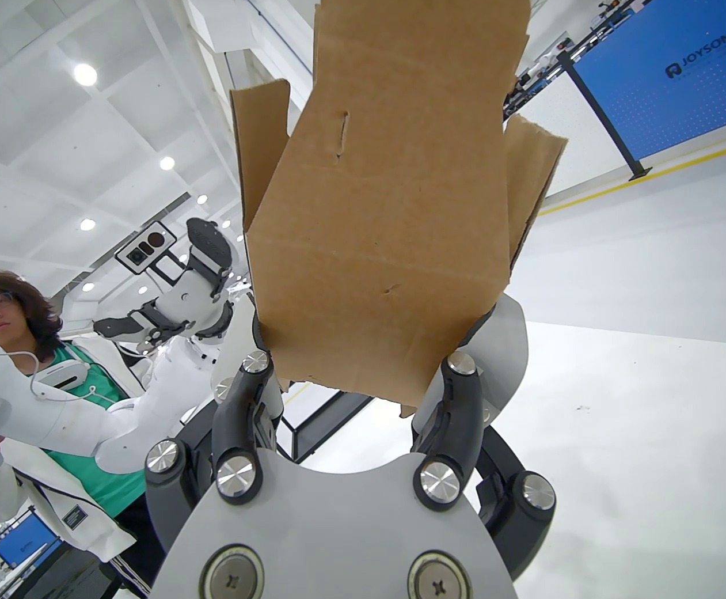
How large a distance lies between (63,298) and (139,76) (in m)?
3.214

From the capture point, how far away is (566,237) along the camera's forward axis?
2.120m

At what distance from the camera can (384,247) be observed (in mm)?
87

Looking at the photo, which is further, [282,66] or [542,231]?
[282,66]

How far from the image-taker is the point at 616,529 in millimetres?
219

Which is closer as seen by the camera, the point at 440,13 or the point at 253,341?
the point at 440,13

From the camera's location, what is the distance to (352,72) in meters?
0.069

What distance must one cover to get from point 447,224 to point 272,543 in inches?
3.41

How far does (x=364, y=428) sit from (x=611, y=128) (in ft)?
8.957

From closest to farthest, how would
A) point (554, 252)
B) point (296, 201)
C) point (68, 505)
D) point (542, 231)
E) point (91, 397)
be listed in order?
point (296, 201) < point (68, 505) < point (91, 397) < point (554, 252) < point (542, 231)

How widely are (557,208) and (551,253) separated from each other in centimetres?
91.0

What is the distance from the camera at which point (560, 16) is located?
2777 millimetres

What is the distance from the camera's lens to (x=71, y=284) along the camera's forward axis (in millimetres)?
3572

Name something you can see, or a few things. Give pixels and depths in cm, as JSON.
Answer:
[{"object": "carton", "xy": [391, 213], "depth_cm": 8.3}]

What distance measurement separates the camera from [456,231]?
8.4 cm

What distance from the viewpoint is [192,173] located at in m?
4.075

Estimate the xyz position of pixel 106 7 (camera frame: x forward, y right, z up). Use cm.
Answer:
(245.5, -284.9, 324.1)

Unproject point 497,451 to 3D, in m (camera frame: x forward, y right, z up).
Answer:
(0.089, 0.042, -0.048)
